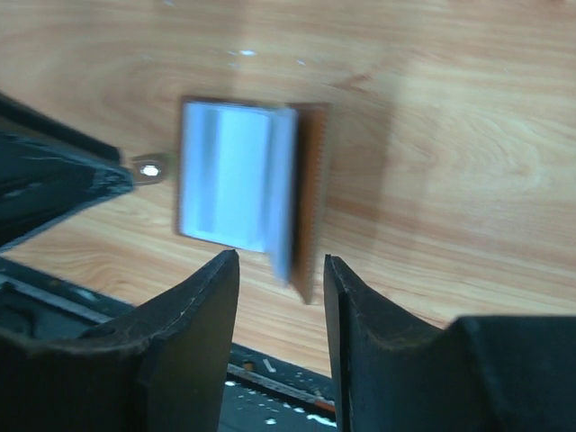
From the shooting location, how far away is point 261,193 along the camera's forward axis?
25.7cm

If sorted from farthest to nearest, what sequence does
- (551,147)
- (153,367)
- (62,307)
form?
(62,307)
(551,147)
(153,367)

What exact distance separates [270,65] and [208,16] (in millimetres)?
56

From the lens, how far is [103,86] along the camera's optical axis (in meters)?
0.30

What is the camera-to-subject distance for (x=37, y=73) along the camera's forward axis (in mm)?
315

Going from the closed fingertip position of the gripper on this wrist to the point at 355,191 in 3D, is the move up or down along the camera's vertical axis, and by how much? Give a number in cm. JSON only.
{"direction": "up", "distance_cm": 3.3}

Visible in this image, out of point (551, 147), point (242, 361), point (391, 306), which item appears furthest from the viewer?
point (242, 361)

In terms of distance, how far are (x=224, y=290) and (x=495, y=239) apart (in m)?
0.18

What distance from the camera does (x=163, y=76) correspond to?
0.915 feet

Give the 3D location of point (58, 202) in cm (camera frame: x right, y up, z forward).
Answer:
(-11.5, 0.7, 19.4)

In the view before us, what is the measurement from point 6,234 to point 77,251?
0.538ft

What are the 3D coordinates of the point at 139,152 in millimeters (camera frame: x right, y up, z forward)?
(-114, 49, 297)

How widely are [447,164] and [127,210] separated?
241 millimetres

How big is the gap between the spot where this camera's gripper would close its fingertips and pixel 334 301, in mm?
52

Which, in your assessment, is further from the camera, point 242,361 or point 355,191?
point 242,361

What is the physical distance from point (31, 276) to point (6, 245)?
22.0 cm

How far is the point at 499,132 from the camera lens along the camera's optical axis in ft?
0.71

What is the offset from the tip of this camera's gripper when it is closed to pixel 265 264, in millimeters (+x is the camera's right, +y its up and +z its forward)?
(-13, -18, 130)

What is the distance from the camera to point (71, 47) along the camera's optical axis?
0.983 ft

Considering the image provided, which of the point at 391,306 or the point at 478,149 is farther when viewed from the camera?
the point at 478,149

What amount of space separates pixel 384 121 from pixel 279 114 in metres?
0.07

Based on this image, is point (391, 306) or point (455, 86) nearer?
point (391, 306)

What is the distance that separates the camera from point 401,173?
0.24 m

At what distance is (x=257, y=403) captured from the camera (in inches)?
12.04

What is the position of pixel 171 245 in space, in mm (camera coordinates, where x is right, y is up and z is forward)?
(-91, -23, 304)

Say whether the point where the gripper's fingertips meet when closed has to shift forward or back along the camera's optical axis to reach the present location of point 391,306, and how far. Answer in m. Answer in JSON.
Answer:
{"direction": "back", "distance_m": 0.057}

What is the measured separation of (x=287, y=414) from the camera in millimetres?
299
